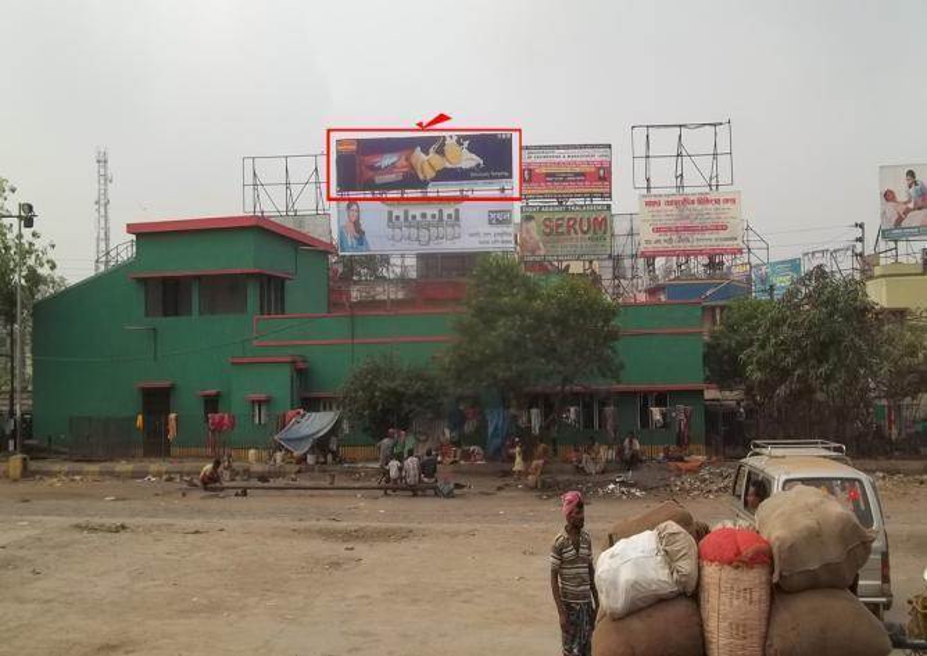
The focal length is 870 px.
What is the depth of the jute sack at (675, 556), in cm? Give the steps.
Edge pixels: (666, 520), (694, 592)
True span ~ 40.9 cm
Apparent span = sqrt((694 - 666)**2 + (592 - 520)**2) = 77 px
Distance from the camera = focal length * true span / apparent span = 870 * 40.9 / 77 = 462.1 cm
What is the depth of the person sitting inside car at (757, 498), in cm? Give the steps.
Edge pixels: (765, 481), (744, 507)
True span ~ 32.1 cm
Apparent span = sqrt((765 - 744)**2 + (507 - 481)**2) = 33 px
Distance from the camera = focal length * true span / apparent span = 870 * 32.1 / 33 = 846.3 cm
